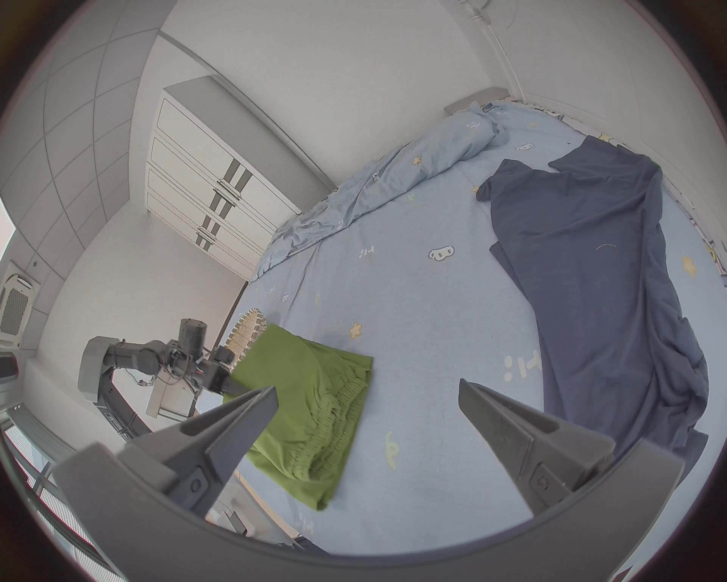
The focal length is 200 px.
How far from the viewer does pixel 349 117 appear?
3.897 ft

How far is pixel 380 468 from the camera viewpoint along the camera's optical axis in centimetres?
22.2

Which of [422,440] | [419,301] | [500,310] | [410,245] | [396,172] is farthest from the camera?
[396,172]

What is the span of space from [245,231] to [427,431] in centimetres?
206.0

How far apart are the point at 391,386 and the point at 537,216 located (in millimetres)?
382

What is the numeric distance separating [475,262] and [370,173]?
0.623 meters

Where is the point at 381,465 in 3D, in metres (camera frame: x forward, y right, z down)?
(0.225, 0.027, 0.248)

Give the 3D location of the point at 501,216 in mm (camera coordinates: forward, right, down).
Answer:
(308, 262, -141)

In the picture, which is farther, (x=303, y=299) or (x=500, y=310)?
(x=303, y=299)

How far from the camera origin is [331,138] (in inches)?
52.99

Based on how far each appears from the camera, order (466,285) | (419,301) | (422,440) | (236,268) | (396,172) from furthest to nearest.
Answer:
(236,268)
(396,172)
(419,301)
(466,285)
(422,440)

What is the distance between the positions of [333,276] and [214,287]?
2712 millimetres

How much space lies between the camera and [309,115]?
119.8 cm

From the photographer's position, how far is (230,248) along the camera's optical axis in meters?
1.948

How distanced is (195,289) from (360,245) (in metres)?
2.831

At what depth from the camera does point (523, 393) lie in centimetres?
17.4

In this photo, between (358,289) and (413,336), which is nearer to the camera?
(413,336)

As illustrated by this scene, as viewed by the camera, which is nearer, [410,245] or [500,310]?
[500,310]

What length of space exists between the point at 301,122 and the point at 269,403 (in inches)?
74.66

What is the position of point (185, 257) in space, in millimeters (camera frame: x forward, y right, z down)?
(2091, -2415, -473)

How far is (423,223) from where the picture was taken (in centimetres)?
46.3

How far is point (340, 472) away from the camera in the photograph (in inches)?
9.53

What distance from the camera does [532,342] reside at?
196mm
